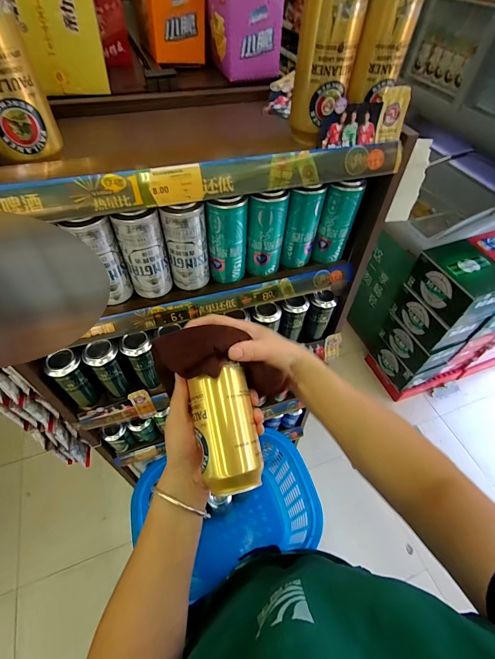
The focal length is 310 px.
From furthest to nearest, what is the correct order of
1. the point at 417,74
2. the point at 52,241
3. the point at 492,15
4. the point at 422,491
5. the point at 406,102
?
1. the point at 417,74
2. the point at 492,15
3. the point at 52,241
4. the point at 406,102
5. the point at 422,491

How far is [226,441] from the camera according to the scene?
324 mm

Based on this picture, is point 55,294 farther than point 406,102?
Yes

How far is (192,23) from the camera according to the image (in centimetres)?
53.4

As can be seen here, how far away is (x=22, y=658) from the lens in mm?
1095

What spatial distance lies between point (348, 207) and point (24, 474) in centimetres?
176.7

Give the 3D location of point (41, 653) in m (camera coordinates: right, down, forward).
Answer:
(-0.778, 1.220, 1.140)

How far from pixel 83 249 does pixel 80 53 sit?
0.265 m

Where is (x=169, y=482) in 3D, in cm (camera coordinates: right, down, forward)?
(-8.5, 16.8, 33.7)

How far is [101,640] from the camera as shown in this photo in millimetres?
289

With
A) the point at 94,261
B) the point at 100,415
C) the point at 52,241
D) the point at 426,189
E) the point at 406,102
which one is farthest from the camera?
the point at 426,189

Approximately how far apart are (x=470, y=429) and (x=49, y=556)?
2.166m

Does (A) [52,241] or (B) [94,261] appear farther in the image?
(B) [94,261]

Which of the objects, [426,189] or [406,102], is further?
[426,189]

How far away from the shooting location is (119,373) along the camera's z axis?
655 millimetres

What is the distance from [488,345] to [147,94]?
71.95 inches

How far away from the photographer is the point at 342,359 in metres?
1.930

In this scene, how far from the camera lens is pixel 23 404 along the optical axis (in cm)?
59.0

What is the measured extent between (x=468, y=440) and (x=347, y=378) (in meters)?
0.701

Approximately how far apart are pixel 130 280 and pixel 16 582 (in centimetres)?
145.6

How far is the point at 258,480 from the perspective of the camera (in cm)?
31.9

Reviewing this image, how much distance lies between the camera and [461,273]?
1175 mm

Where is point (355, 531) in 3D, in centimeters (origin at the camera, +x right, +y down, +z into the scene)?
(45.7, 86.0, 130.5)
